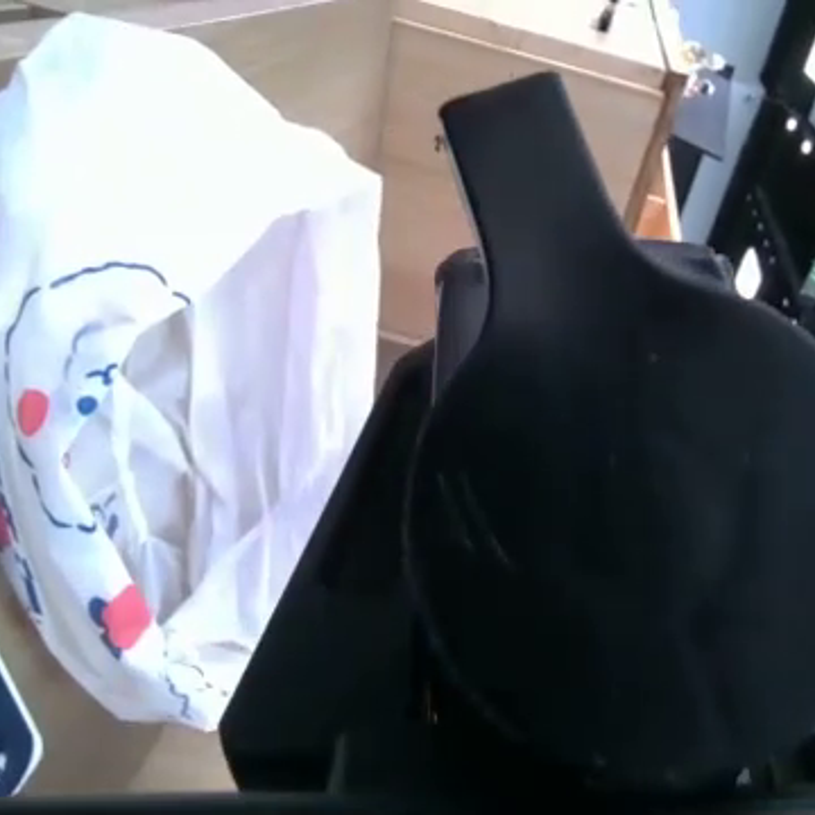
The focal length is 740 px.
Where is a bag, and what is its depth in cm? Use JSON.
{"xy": [152, 218], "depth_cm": 23.5}
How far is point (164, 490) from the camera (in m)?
0.43
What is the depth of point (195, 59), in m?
0.28
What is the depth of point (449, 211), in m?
0.72
